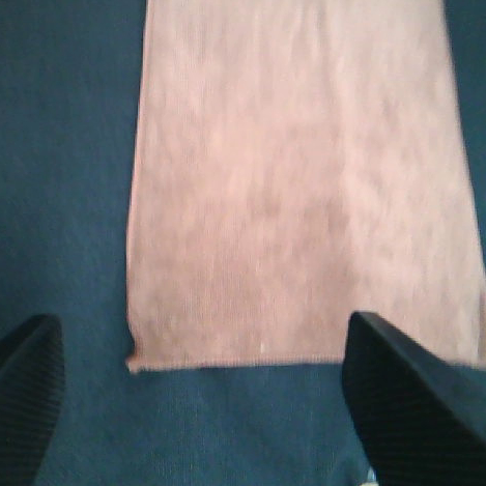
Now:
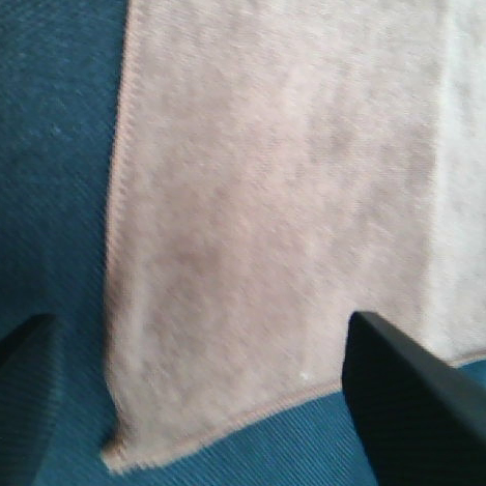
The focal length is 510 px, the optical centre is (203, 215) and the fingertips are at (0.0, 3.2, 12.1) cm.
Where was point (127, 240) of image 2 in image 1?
[137, 252]
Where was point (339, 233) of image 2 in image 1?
[278, 261]
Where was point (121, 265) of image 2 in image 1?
[134, 265]
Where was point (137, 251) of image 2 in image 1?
[143, 259]
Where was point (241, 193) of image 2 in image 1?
[205, 235]
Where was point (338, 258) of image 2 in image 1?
[280, 276]
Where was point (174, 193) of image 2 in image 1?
[163, 231]
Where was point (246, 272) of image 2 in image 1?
[212, 279]
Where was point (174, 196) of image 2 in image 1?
[163, 233]
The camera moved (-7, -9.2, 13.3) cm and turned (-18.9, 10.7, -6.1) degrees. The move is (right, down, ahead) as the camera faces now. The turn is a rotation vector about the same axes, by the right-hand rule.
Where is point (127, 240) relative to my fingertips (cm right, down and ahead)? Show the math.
Same point in image 1: (137, 252)
Lens distortion: small
With the camera's turn undone = (137, 252) rotated by (18.9, -10.7, 6.1) degrees = (37, 65)
Disparity in y = 65 - 240 = -175 px
Pixels from centre = 65 - 215 = -150 px
Depth = (focal length * move down - pixels from centre * move ahead) / disparity = (510 * (-9.2) - (-150) * 13.3) / (-175) = (-4692 - (-1995)) / (-175) = -2697 / (-175) = 15.4 cm
Right of the camera = (x - centre x) * depth / focal length = (127 - 203) * 15.4 / 510 = -2.3 cm
Down from the camera = (y - centre y) * depth / focal length = (240 - 215) * 15.4 / 510 = 0.8 cm
From the fingertips = (right, down, depth) - fingertips = (-2.3, 0.8, 15.4) - (0.0, 3.2, 12.1) = (-2.3, -2.4, 3.3) cm
Between the fingers? no
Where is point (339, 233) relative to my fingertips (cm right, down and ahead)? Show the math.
Same point in image 1: (278, 261)
Lens distortion: small
With the camera's turn undone = (278, 261) rotated by (18.9, -10.7, 6.1) degrees = (186, 93)
Disparity in x = 186 - 339 = -153 px
Pixels from centre = 186 - 203 = -17 px
Depth = (focal length * move right - pixels from centre * move ahead) / disparity = (510 * (-7) - (-17) * 13.3) / (-153) = (-3570 - (-226.1)) / (-153) = -3343.9 / (-153) = 21.9 cm
Right of the camera = (x - centre x) * depth / focal length = (339 - 203) * 21.9 / 510 = 5.8 cm
Down from the camera = (y - centre y) * depth / focal length = (233 - 215) * 21.9 / 510 = 0.8 cm
From the fingertips = (right, down, depth) - fingertips = (5.8, 0.8, 21.9) - (0.0, 3.2, 12.1) = (5.8, -2.4, 9.8) cm
Between the fingers? no
